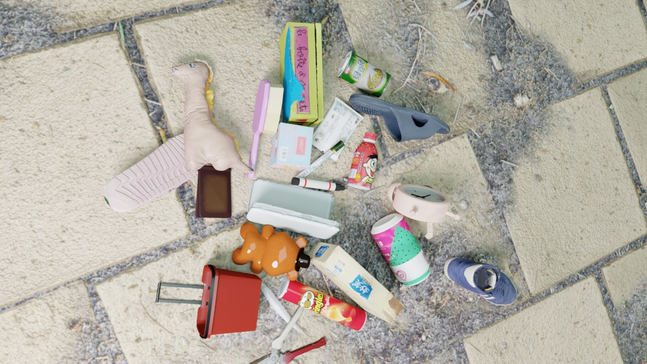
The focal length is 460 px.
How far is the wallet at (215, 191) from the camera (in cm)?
103.0
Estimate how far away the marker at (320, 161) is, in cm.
111.0
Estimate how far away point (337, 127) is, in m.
1.123
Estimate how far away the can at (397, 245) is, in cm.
113.2
